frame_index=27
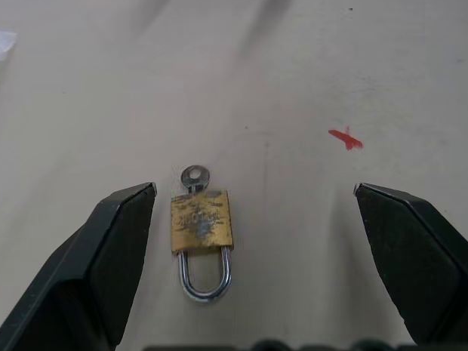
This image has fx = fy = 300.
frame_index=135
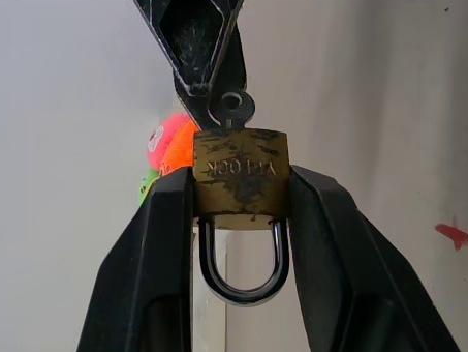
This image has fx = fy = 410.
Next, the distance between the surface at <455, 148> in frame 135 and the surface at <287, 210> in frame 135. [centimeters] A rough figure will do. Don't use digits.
Ten centimetres
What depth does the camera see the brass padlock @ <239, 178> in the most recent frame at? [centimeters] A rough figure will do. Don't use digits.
Nine centimetres
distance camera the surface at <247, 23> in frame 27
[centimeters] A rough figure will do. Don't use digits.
Seventeen centimetres
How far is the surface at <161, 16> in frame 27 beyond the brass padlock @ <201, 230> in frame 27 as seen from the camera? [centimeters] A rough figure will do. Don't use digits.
Seven centimetres
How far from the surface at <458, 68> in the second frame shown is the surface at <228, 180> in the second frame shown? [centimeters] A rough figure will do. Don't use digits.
Twelve centimetres
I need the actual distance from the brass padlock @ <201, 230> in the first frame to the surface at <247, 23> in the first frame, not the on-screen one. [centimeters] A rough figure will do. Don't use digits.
Thirteen centimetres
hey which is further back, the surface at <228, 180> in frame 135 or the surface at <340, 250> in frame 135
The surface at <228, 180> in frame 135
